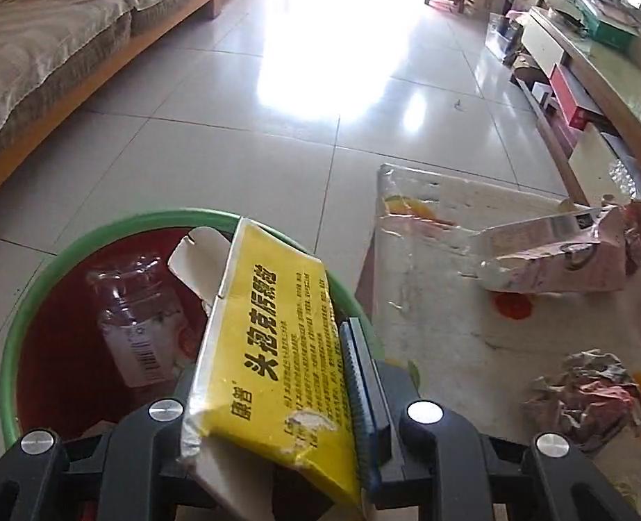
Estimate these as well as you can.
Prompt: Estimate the camera's range to the low TV cabinet near column 637, row 93.
Response: roughly 963 mm

Prompt: I need to know if the spot at pixel column 121, row 223 is closer than 100 mm to the camera. Yes or no?
Response: no

Prompt: Could you estimate how far the yellow cardboard box near column 276, row 357 is from the camera?
Response: roughly 97 mm

Prompt: Work out how far the pink carton near column 560, row 256 is from the tiled floor near column 296, row 93.
Response: roughly 1276 mm

Prompt: Depth of the striped sofa near column 5, row 37 minus depth of the plastic bottle near column 137, row 322?
Response: roughly 466 mm

Prompt: I need to know which is nearer the camera, the pink carton near column 560, row 256 or the crumpled wad near column 588, row 392.
Response: the crumpled wad

Prompt: What's the camera depth reading for the spot at pixel column 571, row 248?
Response: roughly 309 mm

Prompt: Tell me the distance from the viewpoint to the spot at pixel column 289, row 440.
Response: roughly 78 mm

